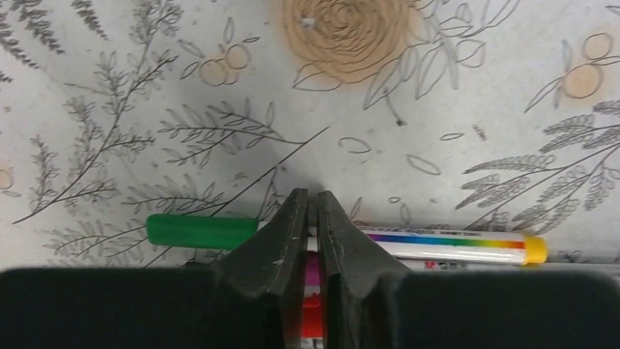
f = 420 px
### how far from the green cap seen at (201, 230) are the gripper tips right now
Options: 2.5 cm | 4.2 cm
4.2 cm

